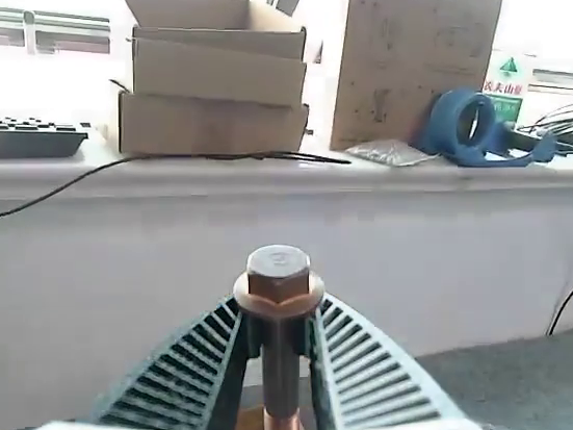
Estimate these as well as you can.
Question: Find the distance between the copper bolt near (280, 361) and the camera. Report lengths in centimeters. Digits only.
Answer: 10.6

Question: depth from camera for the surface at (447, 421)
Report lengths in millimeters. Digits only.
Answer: 73

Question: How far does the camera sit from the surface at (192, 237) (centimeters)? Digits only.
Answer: 43.8

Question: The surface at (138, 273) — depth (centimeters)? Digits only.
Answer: 43.3

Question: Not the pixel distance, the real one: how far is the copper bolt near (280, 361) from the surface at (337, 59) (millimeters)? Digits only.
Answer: 429

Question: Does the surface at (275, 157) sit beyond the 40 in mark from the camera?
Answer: no

